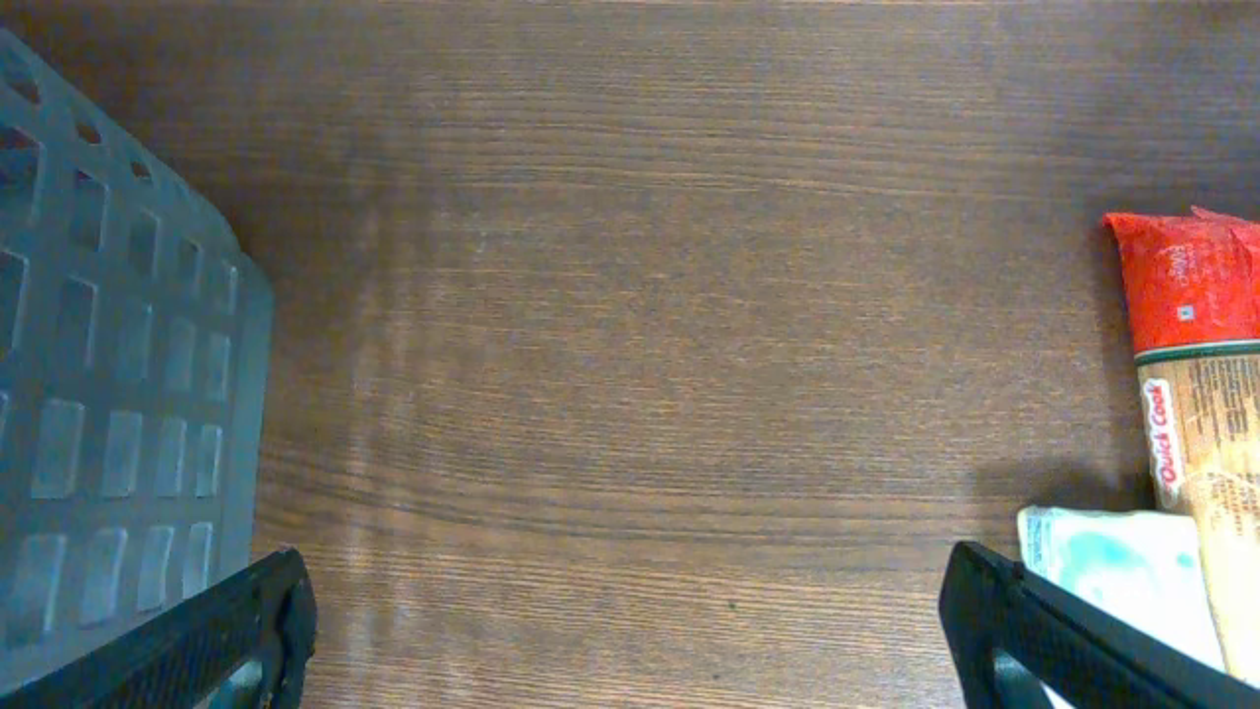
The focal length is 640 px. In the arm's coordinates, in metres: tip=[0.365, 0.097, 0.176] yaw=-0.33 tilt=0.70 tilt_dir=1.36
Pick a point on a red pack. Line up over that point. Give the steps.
Red pack: pixel (1188, 255)
Going straight down, the gripper lands at: (671, 535)
Error right in the image ≈ 0.213 m
Error up in the image ≈ 0.113 m
Image right, in the arm's axes = (cos(yaw), sin(yaw)) = (cos(-0.33), sin(-0.33)) = (0.946, -0.324)
Image up, in the arm's axes = (-sin(yaw), cos(yaw)) = (0.324, 0.946)
Move = error right · image right + error up · image up = 0.213 · (0.946, -0.324) + 0.113 · (0.324, 0.946) = (0.238, 0.038) m
Goal = tip + move = (0.365, 0.097) + (0.238, 0.038) = (0.603, 0.135) m
Distance to move = √(0.238² + 0.038²) = 0.241 m
Lined up to begin with (within 0.02 m)? 0.241 ≥ 0.02, so no
